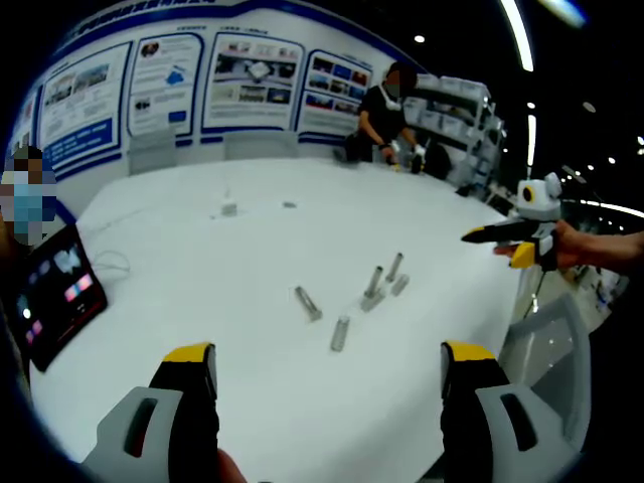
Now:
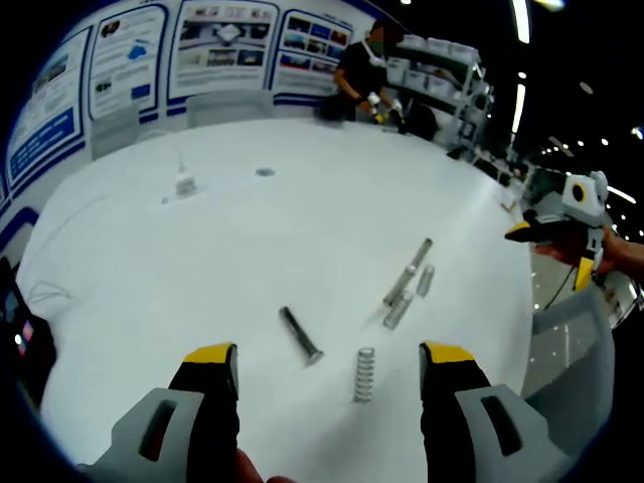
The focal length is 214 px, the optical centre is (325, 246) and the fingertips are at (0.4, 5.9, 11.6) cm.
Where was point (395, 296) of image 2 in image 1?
[371, 289]
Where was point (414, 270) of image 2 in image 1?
[389, 275]
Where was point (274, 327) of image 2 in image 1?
[287, 302]
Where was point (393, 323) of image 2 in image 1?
[367, 309]
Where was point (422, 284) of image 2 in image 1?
[396, 286]
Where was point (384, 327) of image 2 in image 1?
[361, 310]
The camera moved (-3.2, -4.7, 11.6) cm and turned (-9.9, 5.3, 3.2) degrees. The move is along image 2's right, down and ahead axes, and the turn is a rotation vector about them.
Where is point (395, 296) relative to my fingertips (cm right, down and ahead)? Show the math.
Match in image 1: (371, 289)
Lens distortion: small
Without the rotation = (371, 289) rotated by (9.9, -5.3, -3.2) degrees = (351, 249)
Disparity in y = 249 − 296 = -47 px
Pixels from centre = 249 − 246 = 3 px
Depth = (focal length × move down − pixels from centre × move ahead) / disparity = (214 × (-4.7) − 3 × 11.6) / (-47) = (-1005.8 − 34.8) / (-47) = -1040.6 / (-47) = 22.1 cm
Right of the camera ≈ 7.7 cm
Down from the camera ≈ 5.5 cm
From the fingertips = (right, down, depth) − fingertips = (7.7, 5.5, 22.1) − (0.4, 5.9, 11.6) = (7.3, -0.4, 10.5) cm
Between the fingers? no
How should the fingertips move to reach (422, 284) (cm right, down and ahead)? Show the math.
Match in image 1: (396, 286)
Lens distortion: too large to triangulate
Depth by eye ≈ 25.4 cm
Right of the camera ≈ 12.5 cm
Down from the camera ≈ 4.9 cm
From the fingertips = (right, down, depth) − fingertips = (12.5, 4.9, 25.4) − (0.4, 5.9, 11.6) = (12.1, -1.0, 13.8) cm
Between the fingers? no
